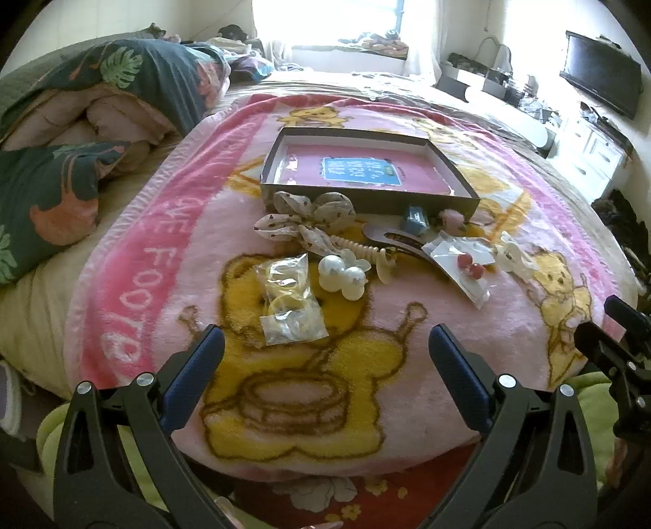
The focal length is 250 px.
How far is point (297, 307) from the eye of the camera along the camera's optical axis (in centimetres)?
20.6

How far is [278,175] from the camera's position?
371 millimetres

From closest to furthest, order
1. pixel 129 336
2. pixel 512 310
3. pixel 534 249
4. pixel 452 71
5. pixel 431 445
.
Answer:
1. pixel 431 445
2. pixel 129 336
3. pixel 512 310
4. pixel 534 249
5. pixel 452 71

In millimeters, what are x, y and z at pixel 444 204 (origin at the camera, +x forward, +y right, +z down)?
(306, 160, -74)

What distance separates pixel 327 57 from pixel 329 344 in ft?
9.907

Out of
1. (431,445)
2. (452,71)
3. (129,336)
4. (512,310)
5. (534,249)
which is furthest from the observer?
(452,71)

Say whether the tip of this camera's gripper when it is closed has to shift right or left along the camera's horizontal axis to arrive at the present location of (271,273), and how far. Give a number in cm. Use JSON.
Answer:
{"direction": "left", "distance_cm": 4.7}

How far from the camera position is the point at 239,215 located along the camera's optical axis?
0.306 m

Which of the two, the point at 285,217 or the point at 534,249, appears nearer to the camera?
the point at 285,217

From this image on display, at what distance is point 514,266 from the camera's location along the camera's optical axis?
0.825 ft

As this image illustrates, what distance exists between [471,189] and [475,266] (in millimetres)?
164

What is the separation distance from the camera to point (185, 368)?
0.074 m

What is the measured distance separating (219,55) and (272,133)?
1.125 feet

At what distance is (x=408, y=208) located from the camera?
293 millimetres

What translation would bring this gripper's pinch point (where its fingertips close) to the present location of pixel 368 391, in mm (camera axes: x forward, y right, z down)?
(48, 35, 71)

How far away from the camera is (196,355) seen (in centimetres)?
8.3

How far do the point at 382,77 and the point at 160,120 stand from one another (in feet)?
5.209

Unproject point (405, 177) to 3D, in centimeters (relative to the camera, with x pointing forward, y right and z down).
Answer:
(38.9, 13.4, -13.8)

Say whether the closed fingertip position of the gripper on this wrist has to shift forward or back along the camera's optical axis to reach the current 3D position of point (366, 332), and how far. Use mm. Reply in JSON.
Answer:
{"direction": "forward", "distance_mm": 70}

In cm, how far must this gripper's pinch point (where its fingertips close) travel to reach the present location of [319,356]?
7.3

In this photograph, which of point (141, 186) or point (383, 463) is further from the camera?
point (141, 186)

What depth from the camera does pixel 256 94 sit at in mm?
666

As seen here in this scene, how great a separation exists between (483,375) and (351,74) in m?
1.910

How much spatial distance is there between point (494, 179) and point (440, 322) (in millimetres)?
433

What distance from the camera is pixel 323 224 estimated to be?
267 millimetres

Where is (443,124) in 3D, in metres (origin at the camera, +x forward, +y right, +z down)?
(0.690, 0.399, -0.454)

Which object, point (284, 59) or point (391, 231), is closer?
point (391, 231)
